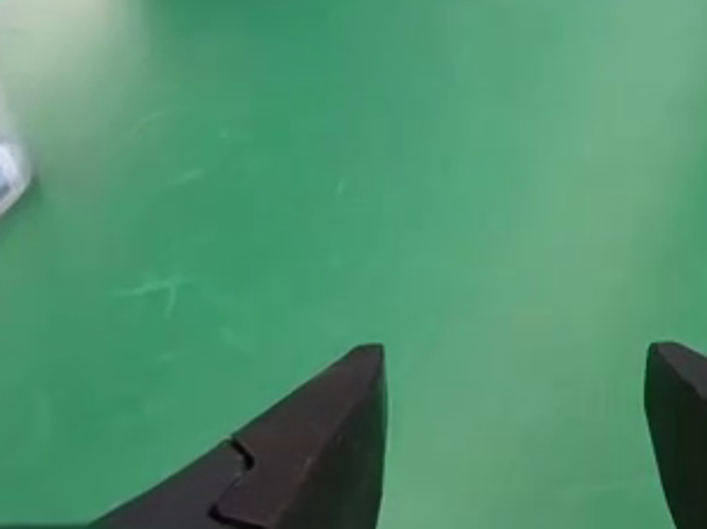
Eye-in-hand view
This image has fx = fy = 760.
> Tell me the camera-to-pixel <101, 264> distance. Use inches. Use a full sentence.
The distance between the lens and pixel <101, 264> is 11.3 in.
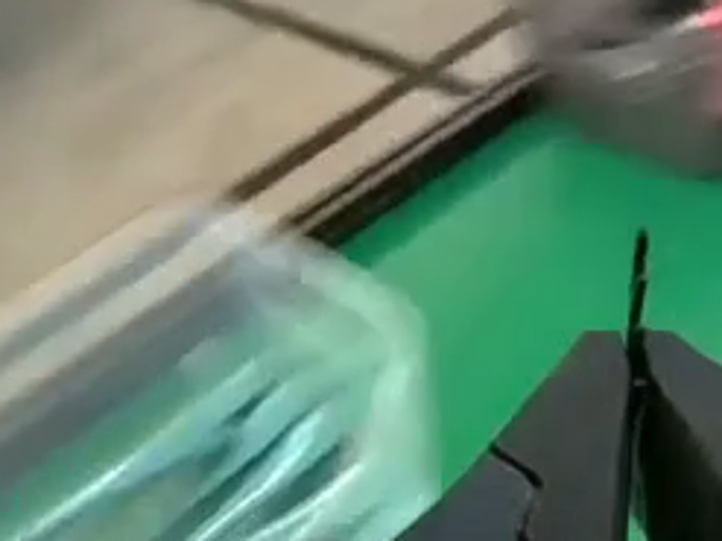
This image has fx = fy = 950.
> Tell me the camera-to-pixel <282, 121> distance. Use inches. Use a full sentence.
The distance between the lens and pixel <282, 121> is 89.7 in.
